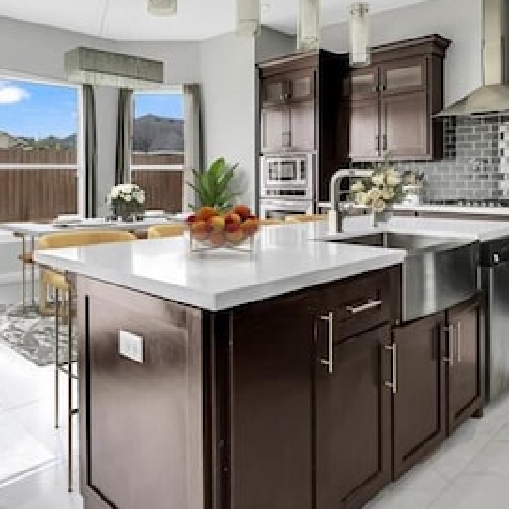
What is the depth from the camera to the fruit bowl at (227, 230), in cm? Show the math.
Edge pixels: (185, 225), (260, 220)
Physical span across the view ≈ 25.4 cm
Span in the image = √((260 - 185)² + (225 - 220)²) = 75 px
Focal length ≈ 520 px
Depth = focal length · physical span / span in the image = 520 · 25.4 / 75 = 176.1 cm
